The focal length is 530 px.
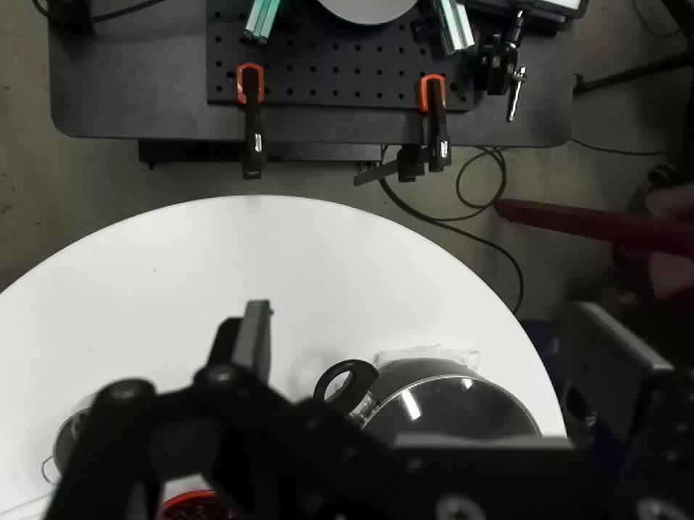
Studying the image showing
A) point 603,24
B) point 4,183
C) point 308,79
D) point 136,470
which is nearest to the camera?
point 136,470

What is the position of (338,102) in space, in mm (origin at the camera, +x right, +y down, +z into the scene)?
(-10, -174, 583)

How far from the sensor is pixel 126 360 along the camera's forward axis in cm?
62.4

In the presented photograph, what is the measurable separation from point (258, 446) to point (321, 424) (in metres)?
0.013

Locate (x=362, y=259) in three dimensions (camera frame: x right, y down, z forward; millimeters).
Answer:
(19, 0, 686)

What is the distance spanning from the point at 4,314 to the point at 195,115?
0.322 meters

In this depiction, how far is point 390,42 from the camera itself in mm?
594

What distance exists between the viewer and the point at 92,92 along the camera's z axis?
0.531 m

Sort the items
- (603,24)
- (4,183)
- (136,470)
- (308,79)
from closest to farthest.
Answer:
(136,470) → (308,79) → (4,183) → (603,24)

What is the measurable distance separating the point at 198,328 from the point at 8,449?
258 millimetres

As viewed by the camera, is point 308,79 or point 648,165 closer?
point 308,79

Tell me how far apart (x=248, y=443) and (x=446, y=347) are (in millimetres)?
652

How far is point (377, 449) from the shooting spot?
0.088 metres

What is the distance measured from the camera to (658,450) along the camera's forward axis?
0.302ft

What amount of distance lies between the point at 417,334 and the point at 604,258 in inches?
45.56

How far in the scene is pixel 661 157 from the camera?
166.4cm

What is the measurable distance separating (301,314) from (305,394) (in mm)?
104

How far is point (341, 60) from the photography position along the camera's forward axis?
581 millimetres

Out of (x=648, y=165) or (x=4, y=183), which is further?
(x=648, y=165)

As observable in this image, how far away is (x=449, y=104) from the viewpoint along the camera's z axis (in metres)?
0.617

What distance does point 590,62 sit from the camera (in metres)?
1.589

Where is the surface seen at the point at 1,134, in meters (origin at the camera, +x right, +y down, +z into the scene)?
(-0.831, -0.302, 1.227)

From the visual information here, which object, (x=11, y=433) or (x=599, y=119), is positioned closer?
(x=11, y=433)
